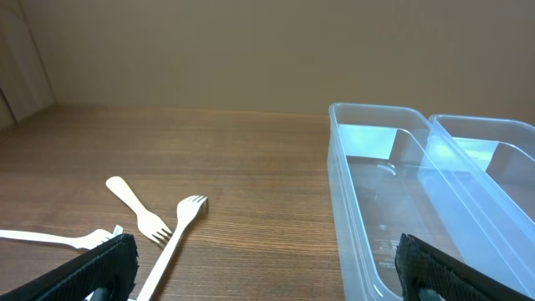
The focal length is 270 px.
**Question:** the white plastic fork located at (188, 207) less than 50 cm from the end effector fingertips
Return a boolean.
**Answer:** True

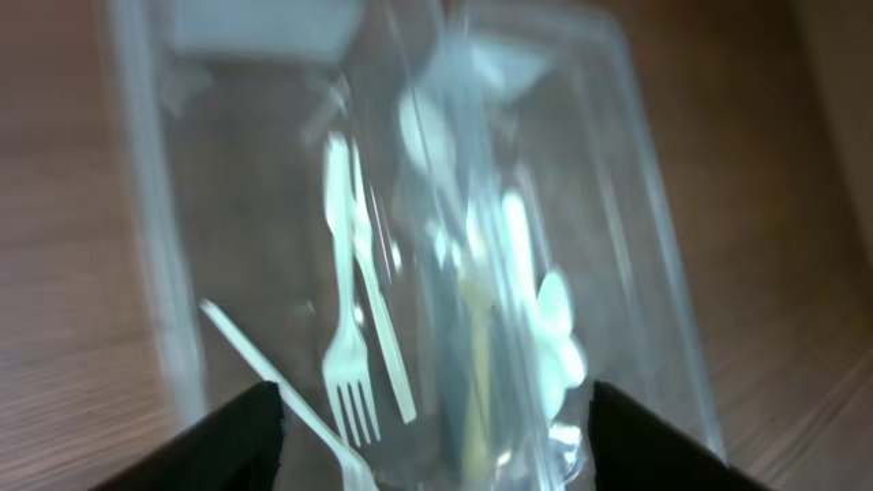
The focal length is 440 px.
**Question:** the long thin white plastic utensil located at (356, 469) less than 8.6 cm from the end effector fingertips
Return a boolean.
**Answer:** False

